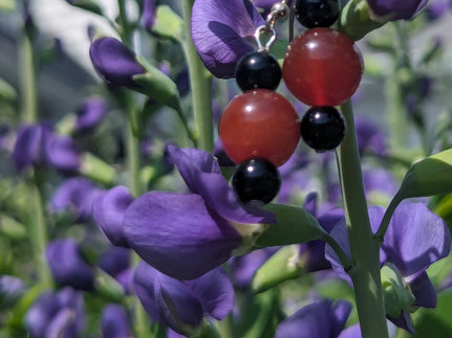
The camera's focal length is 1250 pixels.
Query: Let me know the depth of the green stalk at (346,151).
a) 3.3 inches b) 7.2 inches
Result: b
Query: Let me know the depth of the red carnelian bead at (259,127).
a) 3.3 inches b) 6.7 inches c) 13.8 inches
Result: b
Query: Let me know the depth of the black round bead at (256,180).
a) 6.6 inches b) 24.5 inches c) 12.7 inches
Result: a
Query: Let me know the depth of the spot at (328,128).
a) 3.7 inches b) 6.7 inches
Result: b
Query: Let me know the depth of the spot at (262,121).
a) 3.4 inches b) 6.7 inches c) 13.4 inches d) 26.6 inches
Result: b
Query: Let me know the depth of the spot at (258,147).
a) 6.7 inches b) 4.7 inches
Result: a
